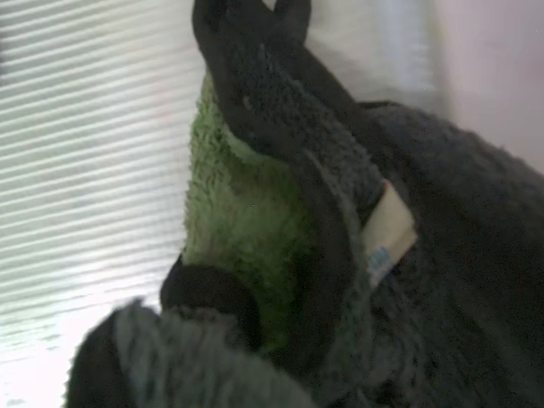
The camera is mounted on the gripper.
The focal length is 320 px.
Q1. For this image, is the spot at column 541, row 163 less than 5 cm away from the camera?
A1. no

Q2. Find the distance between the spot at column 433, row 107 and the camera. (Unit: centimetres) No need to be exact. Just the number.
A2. 11

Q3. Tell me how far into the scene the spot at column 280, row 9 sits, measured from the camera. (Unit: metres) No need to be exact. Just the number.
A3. 0.10

